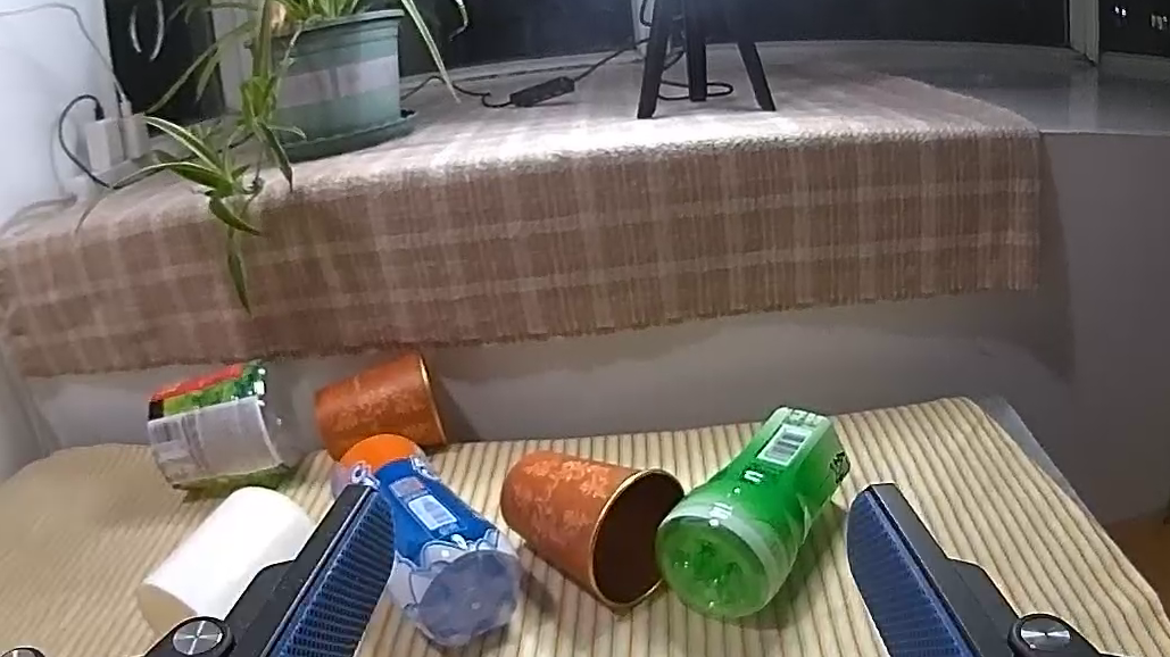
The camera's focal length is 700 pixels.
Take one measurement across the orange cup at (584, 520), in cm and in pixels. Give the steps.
True span ≈ 6.2 cm
Edges: (569, 580), (600, 460)
Span in pixels = √((600 − 569)² + (580 − 460)²) = 124 px
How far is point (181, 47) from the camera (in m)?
0.918
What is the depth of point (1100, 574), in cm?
29.0
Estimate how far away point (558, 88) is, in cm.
67.8
